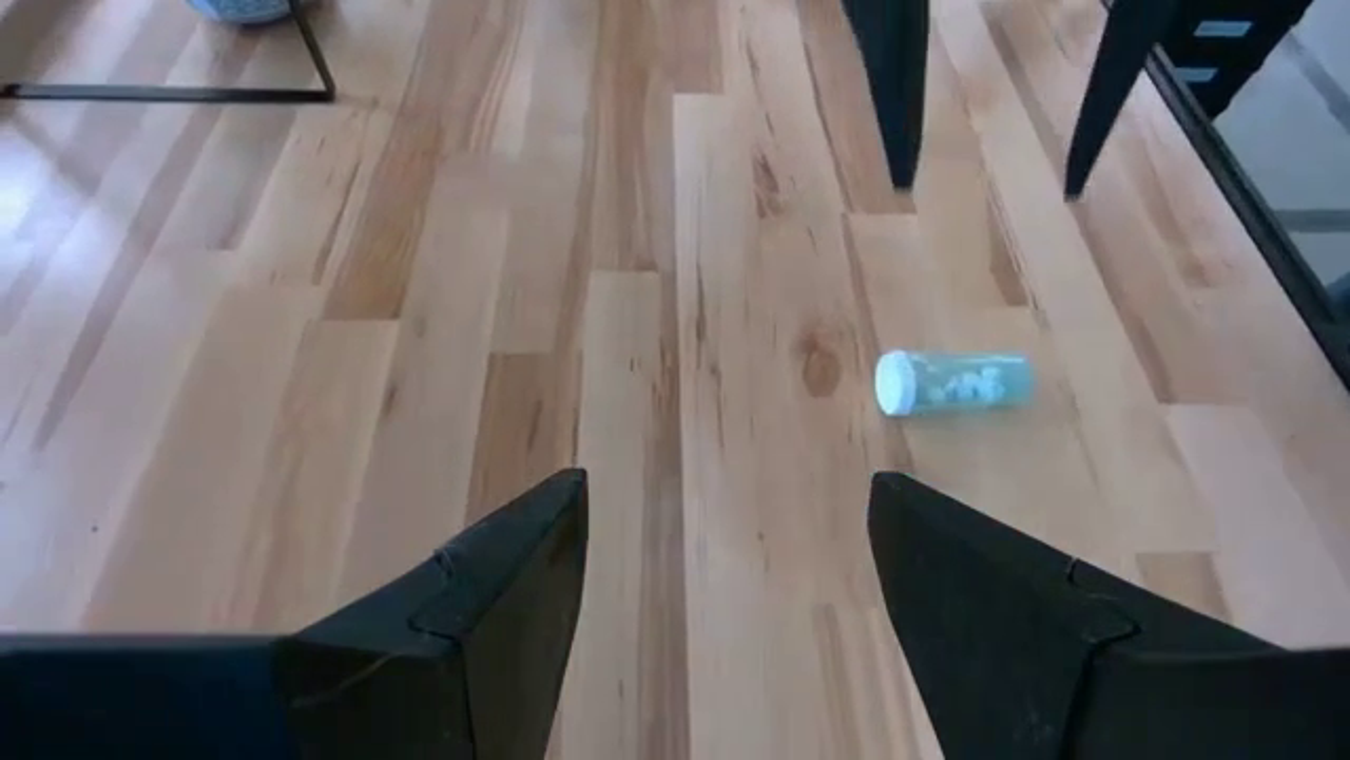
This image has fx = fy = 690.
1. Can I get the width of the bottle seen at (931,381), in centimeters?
Roughly 2.4 cm
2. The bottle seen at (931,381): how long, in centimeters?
Roughly 6.9 cm
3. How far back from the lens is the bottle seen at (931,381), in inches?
Roughly 11.4 in
